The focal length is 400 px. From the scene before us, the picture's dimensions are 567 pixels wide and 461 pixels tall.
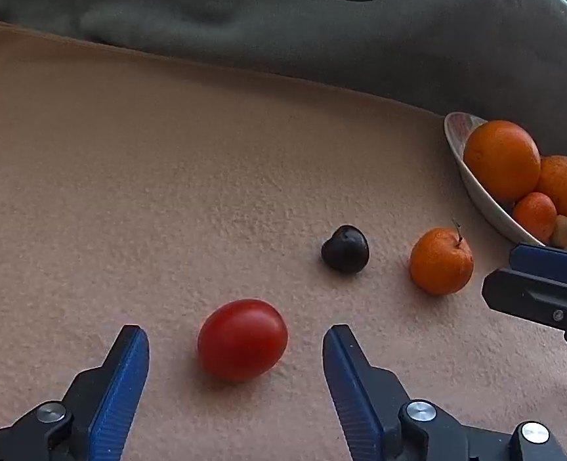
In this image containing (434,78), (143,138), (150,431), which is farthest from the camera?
(434,78)

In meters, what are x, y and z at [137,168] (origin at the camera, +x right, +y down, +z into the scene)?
(-0.076, -0.033, 0.200)

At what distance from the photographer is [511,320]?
22.5cm

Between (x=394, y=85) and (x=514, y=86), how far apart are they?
0.141 metres

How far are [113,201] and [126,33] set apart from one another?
154 millimetres

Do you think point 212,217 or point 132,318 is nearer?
point 132,318

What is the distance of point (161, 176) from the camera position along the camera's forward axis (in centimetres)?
20.3

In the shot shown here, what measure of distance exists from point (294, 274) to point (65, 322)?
0.105 metres

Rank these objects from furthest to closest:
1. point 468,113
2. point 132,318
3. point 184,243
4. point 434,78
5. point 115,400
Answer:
point 468,113 → point 434,78 → point 184,243 → point 132,318 → point 115,400

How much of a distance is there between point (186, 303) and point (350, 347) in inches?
3.18

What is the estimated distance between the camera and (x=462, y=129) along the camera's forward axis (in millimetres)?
341

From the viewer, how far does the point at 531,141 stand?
0.273m

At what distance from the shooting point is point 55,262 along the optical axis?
14.8cm

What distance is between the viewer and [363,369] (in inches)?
3.70

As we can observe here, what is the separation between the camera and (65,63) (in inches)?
9.48

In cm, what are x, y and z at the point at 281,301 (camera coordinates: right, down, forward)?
(-0.1, 3.2, 17.8)

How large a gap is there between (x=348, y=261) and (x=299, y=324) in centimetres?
4.2

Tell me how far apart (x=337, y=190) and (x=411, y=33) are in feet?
0.476

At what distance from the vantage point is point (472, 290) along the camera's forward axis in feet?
0.749

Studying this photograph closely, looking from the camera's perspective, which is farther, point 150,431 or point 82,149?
point 82,149

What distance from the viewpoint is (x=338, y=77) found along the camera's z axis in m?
0.305

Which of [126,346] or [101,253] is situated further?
[101,253]

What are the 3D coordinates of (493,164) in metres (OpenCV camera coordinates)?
(0.157, -0.048, 0.269)
